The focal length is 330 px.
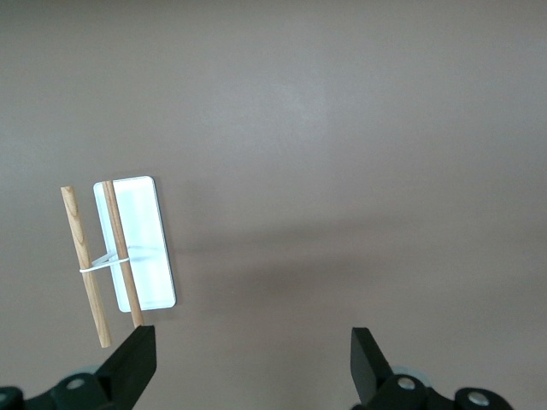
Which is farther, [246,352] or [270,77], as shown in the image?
[246,352]

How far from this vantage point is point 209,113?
1.645 ft

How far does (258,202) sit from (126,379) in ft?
1.350

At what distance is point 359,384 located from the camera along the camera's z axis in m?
0.135

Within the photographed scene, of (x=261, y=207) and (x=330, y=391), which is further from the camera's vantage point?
(x=330, y=391)

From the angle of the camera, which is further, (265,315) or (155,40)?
(265,315)

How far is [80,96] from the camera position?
0.506 metres

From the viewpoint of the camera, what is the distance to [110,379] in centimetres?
11.4

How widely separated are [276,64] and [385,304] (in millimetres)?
421

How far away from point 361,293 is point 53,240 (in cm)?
52.3

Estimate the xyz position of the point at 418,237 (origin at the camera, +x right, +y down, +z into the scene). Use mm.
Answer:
(229, 47, 531)

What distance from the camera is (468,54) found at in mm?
478

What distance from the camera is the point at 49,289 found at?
0.566m

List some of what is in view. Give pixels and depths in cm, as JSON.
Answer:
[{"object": "rack", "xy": [150, 248], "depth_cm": 53.4}]

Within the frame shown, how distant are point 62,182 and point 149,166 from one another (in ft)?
0.483

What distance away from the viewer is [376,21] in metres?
0.473

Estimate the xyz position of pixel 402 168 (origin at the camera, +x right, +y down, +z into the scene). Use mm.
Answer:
(195, -62, 509)

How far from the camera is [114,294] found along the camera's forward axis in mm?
556
